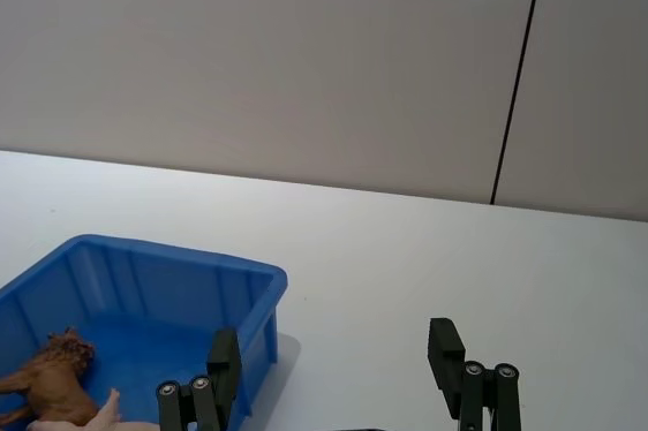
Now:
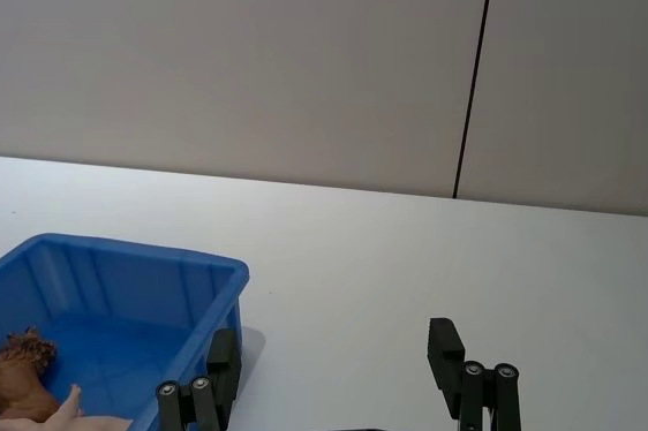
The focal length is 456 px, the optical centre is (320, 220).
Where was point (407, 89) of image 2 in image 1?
[446, 91]
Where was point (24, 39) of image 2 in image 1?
[65, 41]
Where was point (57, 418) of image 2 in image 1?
[96, 423]
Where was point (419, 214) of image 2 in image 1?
[456, 220]
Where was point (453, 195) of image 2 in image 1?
[491, 201]
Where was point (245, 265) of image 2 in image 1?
[283, 272]
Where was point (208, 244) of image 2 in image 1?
[242, 247]
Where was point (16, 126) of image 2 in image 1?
[55, 126]
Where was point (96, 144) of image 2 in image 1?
[131, 144]
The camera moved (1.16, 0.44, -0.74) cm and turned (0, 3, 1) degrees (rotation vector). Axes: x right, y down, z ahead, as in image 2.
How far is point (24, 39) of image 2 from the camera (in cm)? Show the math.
In image 1: (65, 41)
Lens distortion: small
Corrected for the turn = (65, 41) rotated by (0, -3, -1) degrees = (29, 40)
Parallax in x = 29 − 24 = 5 px, too small to triangulate
Estimated depth ≈ 55.3 cm
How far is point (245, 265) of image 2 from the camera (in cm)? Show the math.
In image 1: (283, 272)
Lens distortion: small
Corrected for the turn = (283, 272) rotated by (0, -3, -1) degrees = (260, 273)
Parallax in x = 260 − 245 = 15 px
Pixels from centre = 260 − 320 = -60 px
Depth = (focal length × move right − pixels from centre × move ahead) / parallax = (456 × 1.16 − (-60) × (-0.74)) / 15 = (528.96 − 44.4) / 15 = 484.56 / 15 = 32.3 cm
